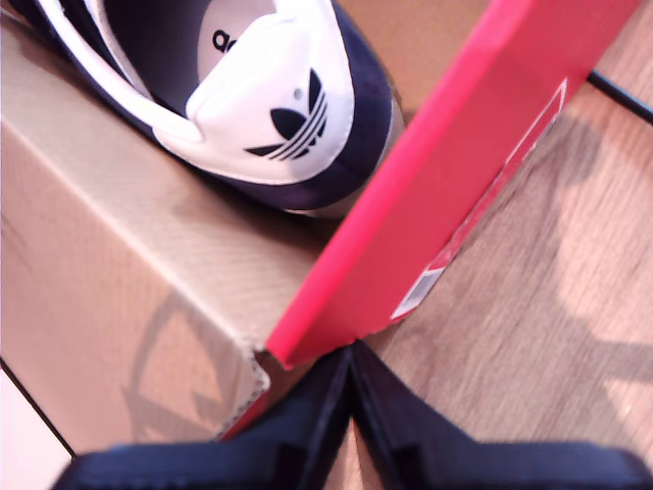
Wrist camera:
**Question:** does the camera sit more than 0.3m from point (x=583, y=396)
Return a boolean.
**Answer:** False

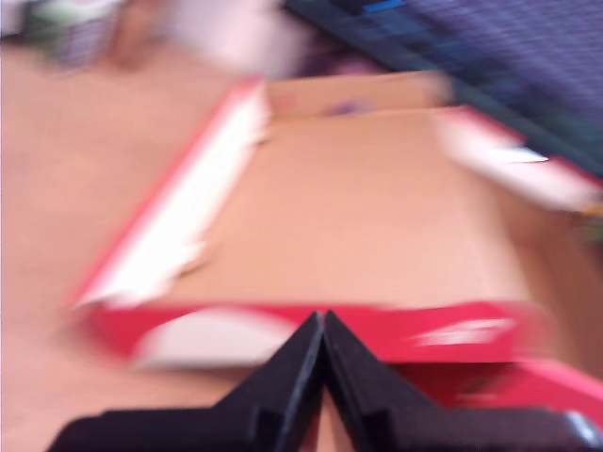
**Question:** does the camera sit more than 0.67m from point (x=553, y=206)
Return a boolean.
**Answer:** False

